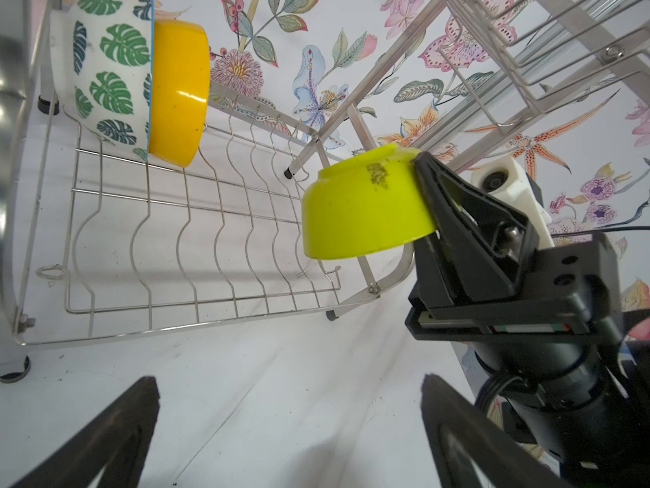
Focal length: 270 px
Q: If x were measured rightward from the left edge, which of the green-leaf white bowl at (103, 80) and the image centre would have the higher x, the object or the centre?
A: the centre
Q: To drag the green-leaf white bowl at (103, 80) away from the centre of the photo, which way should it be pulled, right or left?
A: left
